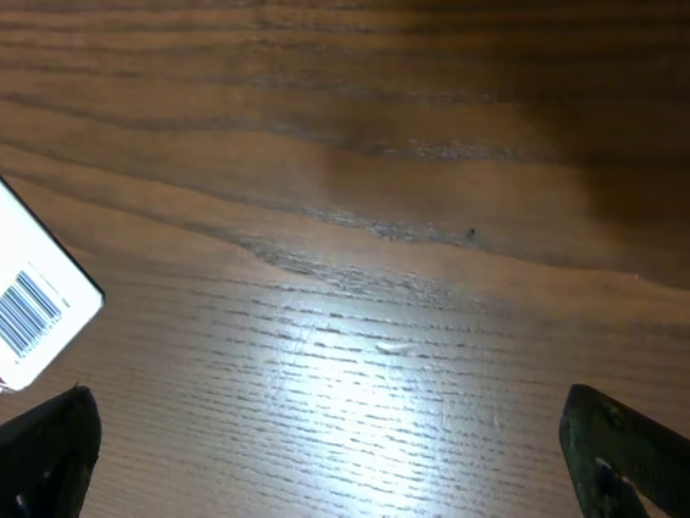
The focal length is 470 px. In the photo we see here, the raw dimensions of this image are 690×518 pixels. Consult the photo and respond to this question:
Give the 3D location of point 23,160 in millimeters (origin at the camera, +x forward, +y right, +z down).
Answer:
(178, -128, -39)

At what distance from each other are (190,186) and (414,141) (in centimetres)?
8.0

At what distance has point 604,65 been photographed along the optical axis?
126mm

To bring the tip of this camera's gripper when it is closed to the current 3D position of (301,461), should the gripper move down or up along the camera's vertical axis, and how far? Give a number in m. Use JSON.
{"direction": "down", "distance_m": 0.044}

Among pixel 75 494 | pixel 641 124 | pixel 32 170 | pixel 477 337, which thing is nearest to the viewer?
pixel 75 494

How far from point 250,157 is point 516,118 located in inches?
3.29

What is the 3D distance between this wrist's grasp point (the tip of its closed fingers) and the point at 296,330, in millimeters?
74

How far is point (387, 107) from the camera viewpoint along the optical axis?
0.465ft

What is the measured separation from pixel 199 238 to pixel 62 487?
0.10 meters

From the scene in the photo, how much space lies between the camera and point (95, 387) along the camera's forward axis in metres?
0.20

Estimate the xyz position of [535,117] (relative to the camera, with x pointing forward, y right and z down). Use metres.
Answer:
(0.133, 0.054, -0.040)

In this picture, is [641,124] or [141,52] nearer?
[641,124]

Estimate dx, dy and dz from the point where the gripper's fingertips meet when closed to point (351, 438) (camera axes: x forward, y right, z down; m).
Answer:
(0.078, 0.007, 0.032)

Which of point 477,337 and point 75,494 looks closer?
point 75,494

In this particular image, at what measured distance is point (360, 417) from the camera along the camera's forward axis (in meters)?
0.17

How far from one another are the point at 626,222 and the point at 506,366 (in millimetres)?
55

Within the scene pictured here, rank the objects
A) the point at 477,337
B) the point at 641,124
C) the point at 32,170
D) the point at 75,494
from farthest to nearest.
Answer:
the point at 32,170, the point at 477,337, the point at 641,124, the point at 75,494

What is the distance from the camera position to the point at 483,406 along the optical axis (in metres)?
0.16

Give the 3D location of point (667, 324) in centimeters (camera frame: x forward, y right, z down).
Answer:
(13.8, 9.3, 1.9)

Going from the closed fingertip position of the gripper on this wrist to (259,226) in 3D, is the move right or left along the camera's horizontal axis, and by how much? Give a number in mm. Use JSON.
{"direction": "left", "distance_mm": 25}

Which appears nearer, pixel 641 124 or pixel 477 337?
pixel 641 124

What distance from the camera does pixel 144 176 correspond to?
167 mm

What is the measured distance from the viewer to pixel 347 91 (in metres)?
0.14

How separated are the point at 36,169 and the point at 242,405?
0.407ft

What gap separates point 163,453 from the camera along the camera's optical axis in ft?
0.65

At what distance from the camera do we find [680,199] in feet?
0.43

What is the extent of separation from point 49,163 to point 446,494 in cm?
19.5
